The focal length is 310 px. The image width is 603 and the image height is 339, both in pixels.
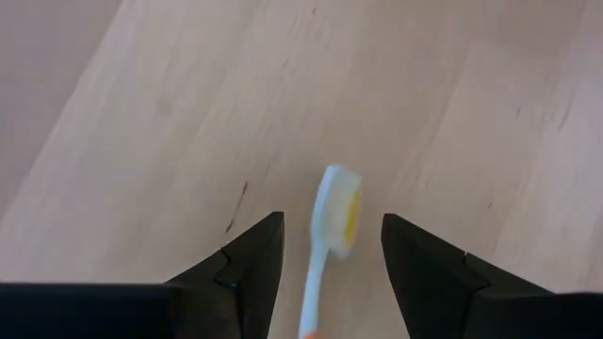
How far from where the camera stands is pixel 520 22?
0.147 m

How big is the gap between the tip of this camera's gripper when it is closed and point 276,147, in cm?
4.0

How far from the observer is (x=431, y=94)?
5.42 inches

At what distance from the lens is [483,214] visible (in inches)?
5.48

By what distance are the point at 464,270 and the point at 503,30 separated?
135 mm

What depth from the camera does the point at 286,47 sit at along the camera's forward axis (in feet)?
0.418

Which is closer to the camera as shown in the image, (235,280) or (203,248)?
(235,280)

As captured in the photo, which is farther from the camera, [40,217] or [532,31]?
[532,31]

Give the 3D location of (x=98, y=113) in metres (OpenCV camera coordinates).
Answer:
(-0.078, -0.022, 0.115)

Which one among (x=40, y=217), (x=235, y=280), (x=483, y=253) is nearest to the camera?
(x=235, y=280)

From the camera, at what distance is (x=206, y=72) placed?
12.2 centimetres

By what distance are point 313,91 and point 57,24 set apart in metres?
0.100

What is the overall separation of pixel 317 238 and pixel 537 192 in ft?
0.360

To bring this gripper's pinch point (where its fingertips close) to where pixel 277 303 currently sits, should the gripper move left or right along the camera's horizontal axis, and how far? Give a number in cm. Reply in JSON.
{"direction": "left", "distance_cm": 2.1}

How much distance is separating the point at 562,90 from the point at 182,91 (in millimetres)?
179

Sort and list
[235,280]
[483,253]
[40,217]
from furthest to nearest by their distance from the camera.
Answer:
1. [483,253]
2. [40,217]
3. [235,280]

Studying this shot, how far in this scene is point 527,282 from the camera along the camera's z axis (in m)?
0.062

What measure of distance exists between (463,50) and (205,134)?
0.122 meters

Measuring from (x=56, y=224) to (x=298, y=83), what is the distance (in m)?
0.107

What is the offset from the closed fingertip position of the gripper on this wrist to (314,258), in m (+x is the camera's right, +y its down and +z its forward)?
(-0.006, 0.016, 0.014)

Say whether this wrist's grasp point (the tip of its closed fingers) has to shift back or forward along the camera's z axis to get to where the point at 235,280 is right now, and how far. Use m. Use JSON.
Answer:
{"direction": "back", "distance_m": 0.050}

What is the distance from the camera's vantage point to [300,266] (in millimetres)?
125

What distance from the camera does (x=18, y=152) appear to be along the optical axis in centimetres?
11.0

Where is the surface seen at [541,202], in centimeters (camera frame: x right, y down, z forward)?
(11.3, 1.5, 14.4)

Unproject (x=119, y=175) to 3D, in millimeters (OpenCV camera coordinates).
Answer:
(-70, 1, 115)

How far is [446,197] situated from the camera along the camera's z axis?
0.137 meters

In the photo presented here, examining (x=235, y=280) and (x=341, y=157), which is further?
(x=341, y=157)
